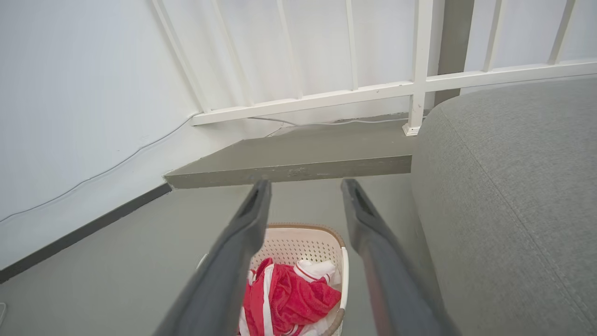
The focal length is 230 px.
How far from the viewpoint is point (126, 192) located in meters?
0.906

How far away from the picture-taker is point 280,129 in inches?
44.34

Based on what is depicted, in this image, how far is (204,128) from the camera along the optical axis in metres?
0.979

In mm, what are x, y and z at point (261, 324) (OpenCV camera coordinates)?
(-66, 278, 396)

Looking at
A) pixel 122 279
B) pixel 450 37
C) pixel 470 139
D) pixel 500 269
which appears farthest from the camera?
pixel 450 37

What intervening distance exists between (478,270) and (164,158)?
3.403ft

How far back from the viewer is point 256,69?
1016mm

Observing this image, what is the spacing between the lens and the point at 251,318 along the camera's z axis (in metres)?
0.428

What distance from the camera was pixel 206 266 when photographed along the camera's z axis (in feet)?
0.224

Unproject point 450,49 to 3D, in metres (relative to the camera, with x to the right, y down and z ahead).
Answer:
(0.568, -0.442, 0.841)

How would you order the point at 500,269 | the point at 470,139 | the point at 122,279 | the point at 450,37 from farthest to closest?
the point at 450,37
the point at 122,279
the point at 470,139
the point at 500,269

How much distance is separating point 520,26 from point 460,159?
67.9 centimetres

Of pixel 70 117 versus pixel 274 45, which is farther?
pixel 274 45

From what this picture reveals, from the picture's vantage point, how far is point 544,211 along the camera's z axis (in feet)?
0.692

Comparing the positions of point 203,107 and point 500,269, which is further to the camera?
point 203,107

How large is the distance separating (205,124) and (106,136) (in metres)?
0.352

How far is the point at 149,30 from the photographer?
747mm

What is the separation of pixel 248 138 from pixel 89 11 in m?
0.695

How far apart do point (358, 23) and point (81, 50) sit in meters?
0.942

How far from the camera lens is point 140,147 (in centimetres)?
87.0

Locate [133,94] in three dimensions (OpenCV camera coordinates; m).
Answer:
(-0.590, -0.257, 0.790)

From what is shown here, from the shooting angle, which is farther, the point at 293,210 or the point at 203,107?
the point at 203,107

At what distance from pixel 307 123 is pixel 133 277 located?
2.866 feet
